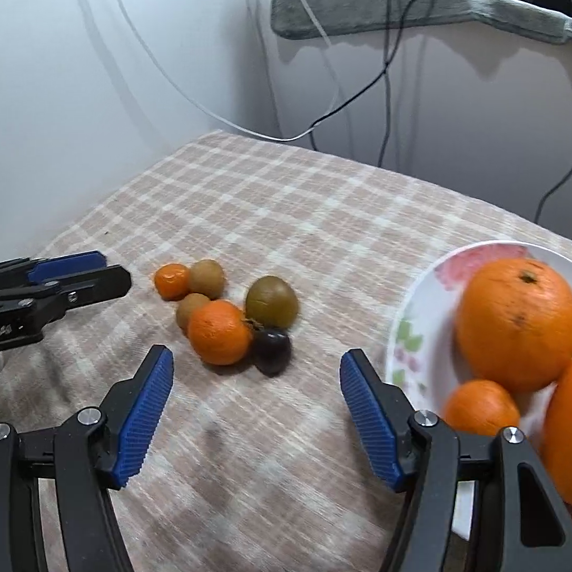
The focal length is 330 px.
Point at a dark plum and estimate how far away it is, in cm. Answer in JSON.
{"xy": [272, 352], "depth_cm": 17.0}
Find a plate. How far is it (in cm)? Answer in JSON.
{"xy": [420, 323], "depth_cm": 14.9}
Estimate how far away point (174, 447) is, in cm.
15.4
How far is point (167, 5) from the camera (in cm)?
31.9
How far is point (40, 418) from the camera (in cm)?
17.6
